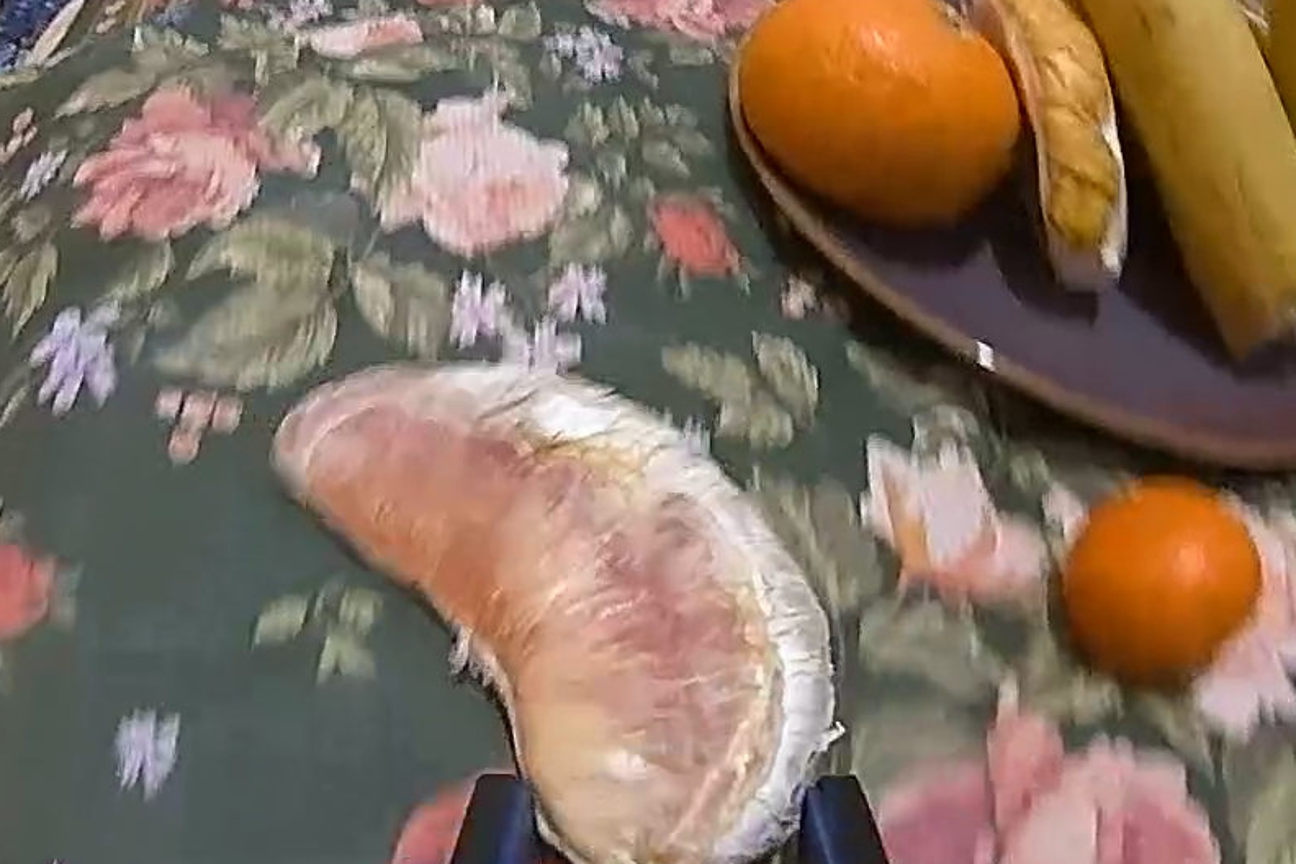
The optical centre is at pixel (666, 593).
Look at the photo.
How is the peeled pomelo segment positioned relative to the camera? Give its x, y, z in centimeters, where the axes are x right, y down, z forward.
(-0.4, 0.9, 12.6)
